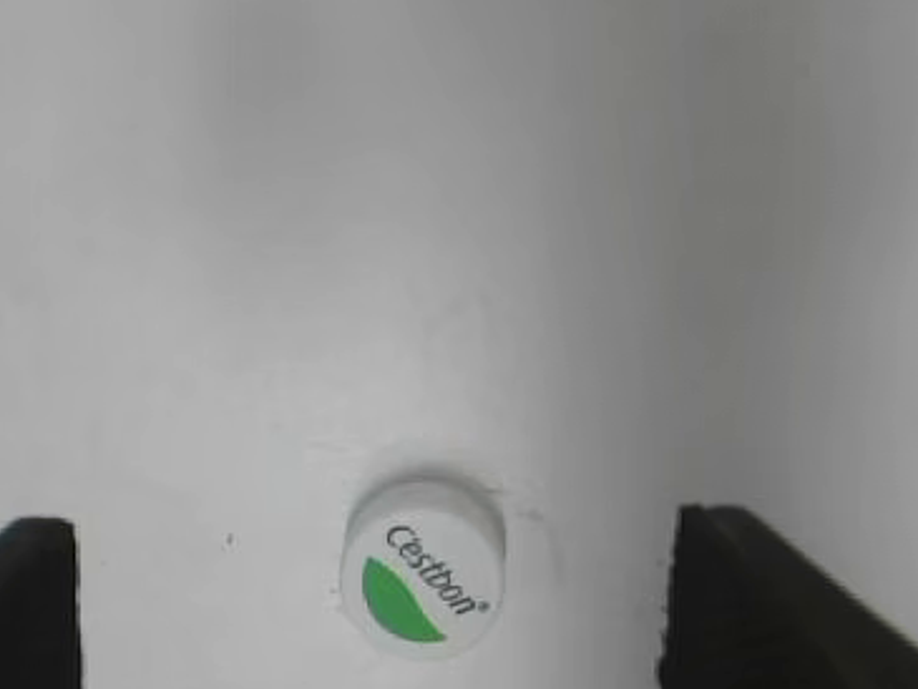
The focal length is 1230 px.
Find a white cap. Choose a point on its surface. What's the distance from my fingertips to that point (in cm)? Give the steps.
Where the fingertips would meet: pixel (376, 605), depth ≈ 12.1 cm
White cap: pixel (423, 556), depth ≈ 22.1 cm
Ahead = object depth − fingertip depth = 22.1 − 12.1 = 10.0 cm
Right of the fingertips ≈ 0.8 cm
Down from the fingertips ≈ 1.2 cm
Distance = √(ahead² + right² + down²) = √(10.0² + 0.8² + 1.2²) = 10.1 cm
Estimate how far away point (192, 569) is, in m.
0.235
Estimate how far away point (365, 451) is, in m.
0.228
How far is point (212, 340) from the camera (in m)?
0.225
